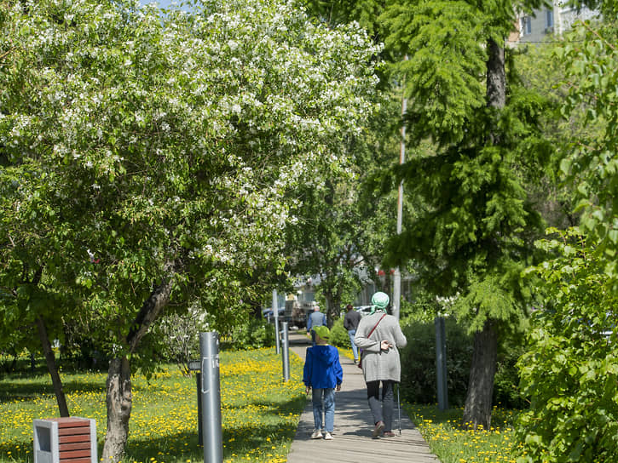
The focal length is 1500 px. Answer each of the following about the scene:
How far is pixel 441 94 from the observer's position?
18.2m

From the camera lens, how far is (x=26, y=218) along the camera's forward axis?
49.8 ft

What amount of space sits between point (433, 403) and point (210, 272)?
10.9 m

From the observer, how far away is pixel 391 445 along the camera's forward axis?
17908mm

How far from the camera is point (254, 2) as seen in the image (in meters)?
20.4

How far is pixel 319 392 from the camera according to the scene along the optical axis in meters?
19.2

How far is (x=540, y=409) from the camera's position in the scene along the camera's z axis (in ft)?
31.1

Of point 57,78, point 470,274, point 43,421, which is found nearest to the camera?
point 43,421

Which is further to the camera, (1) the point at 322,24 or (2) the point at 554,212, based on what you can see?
(2) the point at 554,212

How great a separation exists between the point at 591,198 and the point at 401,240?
13.8 m

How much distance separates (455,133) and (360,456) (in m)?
4.35

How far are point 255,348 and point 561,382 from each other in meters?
58.3

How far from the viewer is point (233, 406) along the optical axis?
27.3 m

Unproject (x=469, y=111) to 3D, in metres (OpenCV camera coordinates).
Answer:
(1.96, -1.48, 18.33)

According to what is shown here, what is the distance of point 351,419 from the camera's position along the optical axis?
23126mm

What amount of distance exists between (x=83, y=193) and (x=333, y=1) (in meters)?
11.1

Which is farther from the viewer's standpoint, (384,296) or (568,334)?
(384,296)

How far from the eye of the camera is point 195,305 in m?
18.4

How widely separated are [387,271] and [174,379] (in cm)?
2166

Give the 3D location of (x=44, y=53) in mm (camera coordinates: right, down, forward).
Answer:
(-2881, -1947, 16322)

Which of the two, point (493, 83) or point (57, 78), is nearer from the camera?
point (57, 78)

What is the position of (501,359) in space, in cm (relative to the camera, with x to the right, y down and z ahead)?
(309, 205, 2399)

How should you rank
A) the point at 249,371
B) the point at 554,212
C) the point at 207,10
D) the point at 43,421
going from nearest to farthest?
the point at 43,421 < the point at 207,10 < the point at 249,371 < the point at 554,212
